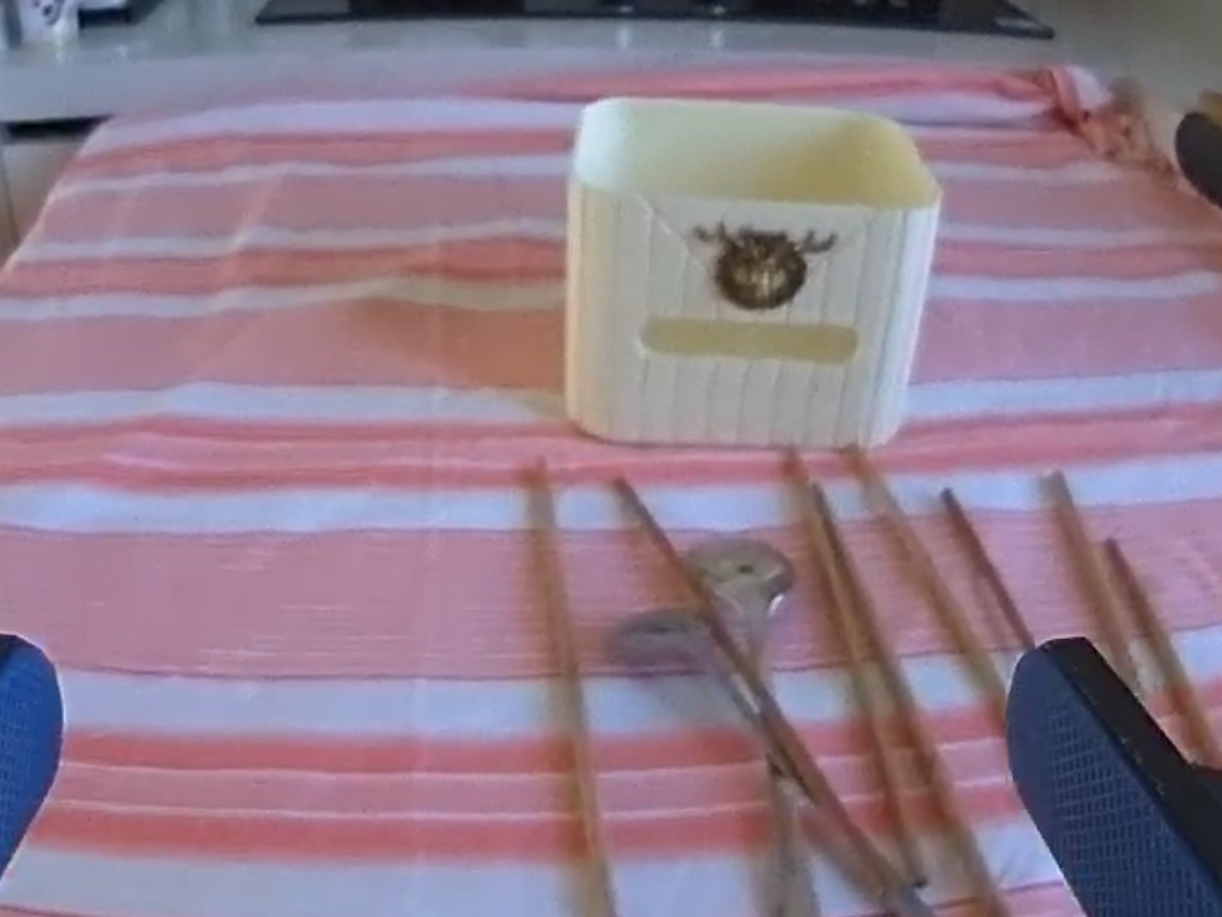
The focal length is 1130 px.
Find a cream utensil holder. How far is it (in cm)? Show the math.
Position in the image: (746, 250)
Endpoints: (570, 268), (928, 283)
Span in the image = sqrt((928 - 570)**2 + (283 - 268)**2) = 358 px
True span ~ 15.5 cm
Depth = focal length * true span / span in the image = 1130 * 15.5 / 358 = 48.9 cm
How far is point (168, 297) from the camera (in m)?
0.635
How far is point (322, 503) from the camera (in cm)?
47.3
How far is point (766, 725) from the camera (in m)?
0.362
